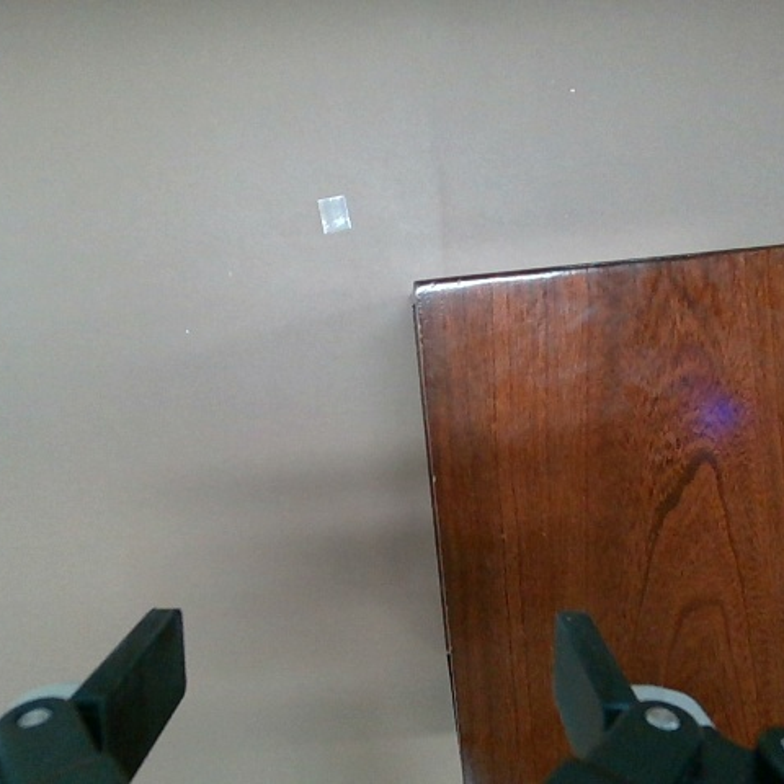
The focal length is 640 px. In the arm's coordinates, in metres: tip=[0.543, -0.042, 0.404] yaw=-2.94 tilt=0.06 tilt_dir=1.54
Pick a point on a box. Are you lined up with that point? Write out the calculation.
Box: pixel (645, 490)
Spot straight below the gripper: (394, 399)
Error right in the image ≈ 0.150 m
Error up in the image ≈ -0.025 m
Image right, in the arm's axes = (cos(yaw), sin(yaw)) = (cos(-2.94), sin(-2.94)) = (-0.980, -0.200)
Image up, in the arm's axes = (-sin(yaw), cos(yaw)) = (0.200, -0.980)
Move = error right * image right + error up * image up = 0.150 * (-0.980, -0.200) + (-0.025) * (0.200, -0.980) = (-0.152, -0.005) m
Target = tip + move = (0.543, -0.042) + (-0.152, -0.005) = (0.391, -0.047) m
Distance to move = sqrt((-0.152)^2 + (-0.005)^2) = 0.152 m
Lined up (within 0.02 m)? 0.152 >= 0.02, so no
